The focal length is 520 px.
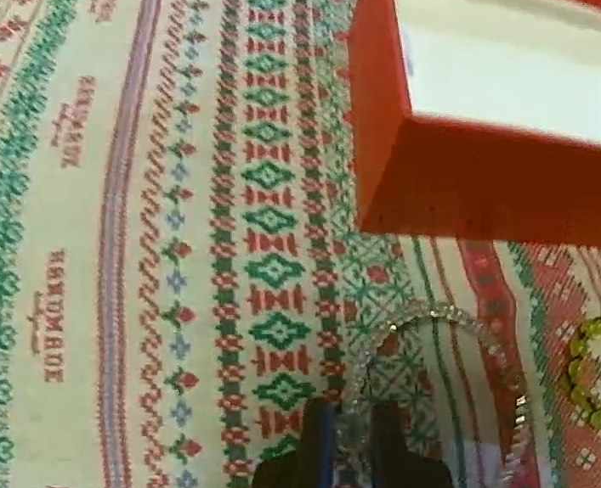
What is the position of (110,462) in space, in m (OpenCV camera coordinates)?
(-0.054, 0.058, 0.128)

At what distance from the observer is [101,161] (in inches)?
6.49

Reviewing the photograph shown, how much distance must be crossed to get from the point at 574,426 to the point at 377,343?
7.1cm

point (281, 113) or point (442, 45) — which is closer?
point (442, 45)

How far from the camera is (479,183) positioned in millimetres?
138

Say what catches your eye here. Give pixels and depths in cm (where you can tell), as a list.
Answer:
- red box [575,193]: 13.9 cm
- clear bead bracelet [439,328]

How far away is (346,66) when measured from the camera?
0.651 feet

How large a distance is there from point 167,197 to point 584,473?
15.9 centimetres

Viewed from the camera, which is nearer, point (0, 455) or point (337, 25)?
point (0, 455)

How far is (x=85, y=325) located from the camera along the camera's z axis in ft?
0.47

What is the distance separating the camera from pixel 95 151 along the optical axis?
16.7cm

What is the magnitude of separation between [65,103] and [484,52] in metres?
0.15

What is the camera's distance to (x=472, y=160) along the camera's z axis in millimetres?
128

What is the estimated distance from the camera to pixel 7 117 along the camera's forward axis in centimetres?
17.2

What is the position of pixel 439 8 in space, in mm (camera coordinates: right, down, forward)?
(47, -85, 168)

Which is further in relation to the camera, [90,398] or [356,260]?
[356,260]

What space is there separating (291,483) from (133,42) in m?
0.17

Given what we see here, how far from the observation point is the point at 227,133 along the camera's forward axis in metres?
0.17
